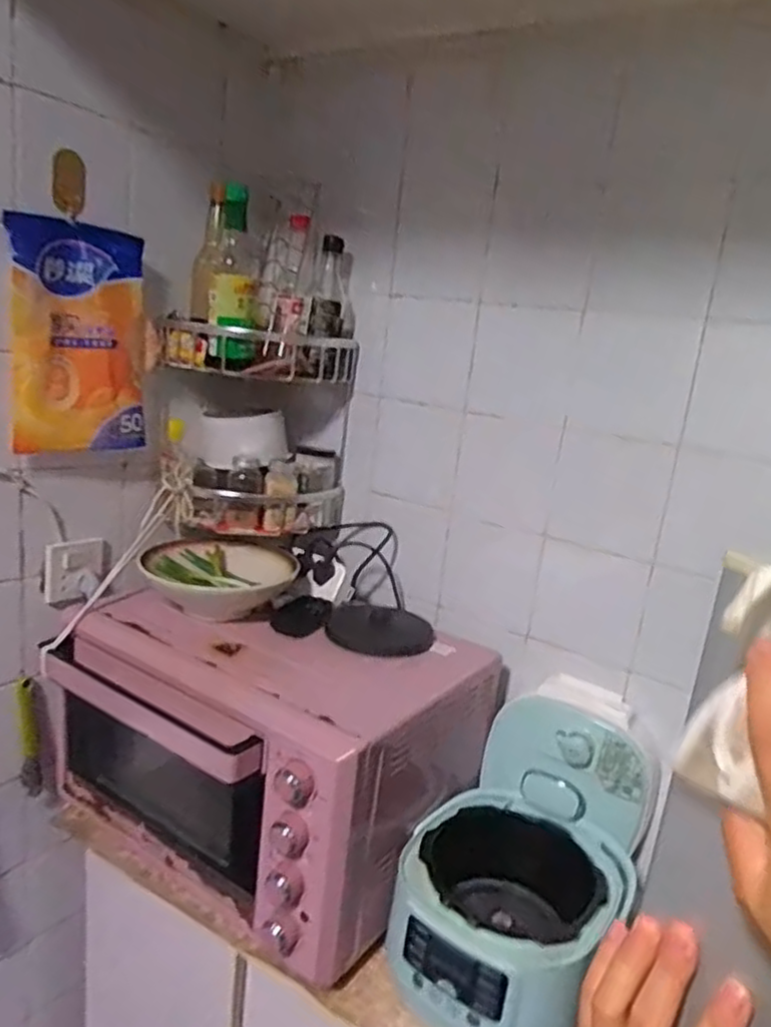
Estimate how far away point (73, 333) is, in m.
0.901
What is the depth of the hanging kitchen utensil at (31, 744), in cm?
98.6
